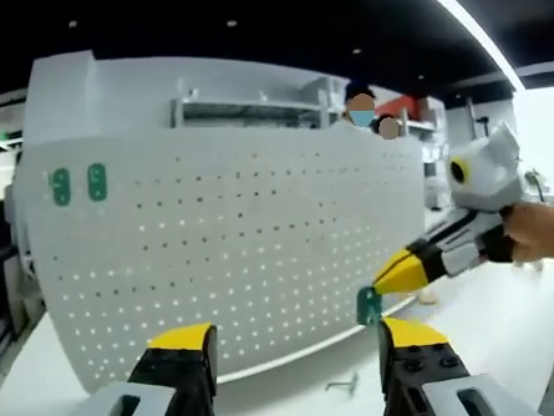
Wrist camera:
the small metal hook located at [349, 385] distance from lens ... 12 in
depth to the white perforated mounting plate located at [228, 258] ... 13 in
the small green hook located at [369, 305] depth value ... 9 in
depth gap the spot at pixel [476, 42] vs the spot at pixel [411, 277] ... 85 in
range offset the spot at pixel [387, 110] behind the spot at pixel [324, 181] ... 139 in
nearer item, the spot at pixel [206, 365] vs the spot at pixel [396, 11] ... the spot at pixel [206, 365]
